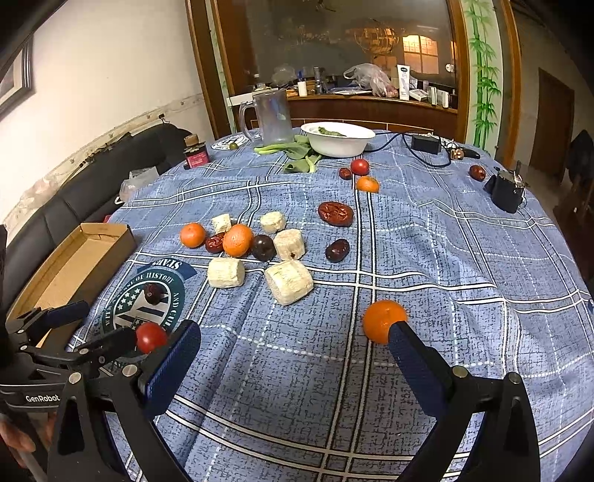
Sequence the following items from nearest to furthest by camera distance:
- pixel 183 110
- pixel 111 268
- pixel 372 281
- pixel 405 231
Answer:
1. pixel 372 281
2. pixel 405 231
3. pixel 111 268
4. pixel 183 110

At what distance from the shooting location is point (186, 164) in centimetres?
49.9

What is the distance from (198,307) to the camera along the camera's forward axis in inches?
8.00

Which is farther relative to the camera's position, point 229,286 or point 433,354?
point 229,286

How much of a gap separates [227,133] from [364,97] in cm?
105.9

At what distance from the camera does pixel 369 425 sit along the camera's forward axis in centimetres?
11.1

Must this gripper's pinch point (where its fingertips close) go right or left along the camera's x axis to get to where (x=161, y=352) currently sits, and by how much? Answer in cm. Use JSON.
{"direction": "left", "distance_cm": 5.4}

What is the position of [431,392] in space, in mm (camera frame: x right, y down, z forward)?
(49, 49, 59)

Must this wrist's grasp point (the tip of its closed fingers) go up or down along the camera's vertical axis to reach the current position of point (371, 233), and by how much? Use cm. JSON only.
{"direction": "up", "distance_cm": 6.2}

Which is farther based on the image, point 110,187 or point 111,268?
point 110,187

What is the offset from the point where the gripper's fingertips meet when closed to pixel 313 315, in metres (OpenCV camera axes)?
(0.015, 0.013, 0.055)

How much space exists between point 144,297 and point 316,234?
0.214m

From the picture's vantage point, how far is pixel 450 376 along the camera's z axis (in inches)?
2.28

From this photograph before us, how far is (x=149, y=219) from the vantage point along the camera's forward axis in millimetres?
356

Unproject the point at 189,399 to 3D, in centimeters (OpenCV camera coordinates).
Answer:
(-7.9, 10.9, 13.5)

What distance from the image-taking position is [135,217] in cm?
37.1

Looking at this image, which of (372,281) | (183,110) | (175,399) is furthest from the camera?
(183,110)

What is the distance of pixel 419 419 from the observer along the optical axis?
0.105 m

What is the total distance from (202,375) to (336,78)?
1302 millimetres

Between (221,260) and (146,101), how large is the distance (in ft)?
5.212

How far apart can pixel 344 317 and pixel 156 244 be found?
26.6cm

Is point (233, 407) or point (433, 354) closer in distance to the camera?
point (433, 354)

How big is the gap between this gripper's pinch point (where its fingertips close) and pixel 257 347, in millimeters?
60

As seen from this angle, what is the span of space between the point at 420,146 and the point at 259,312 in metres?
0.510

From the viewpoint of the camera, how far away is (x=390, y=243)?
231 millimetres

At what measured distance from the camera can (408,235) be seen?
22.1 cm

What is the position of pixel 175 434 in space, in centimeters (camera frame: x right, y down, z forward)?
(-8.8, 13.3, 11.3)
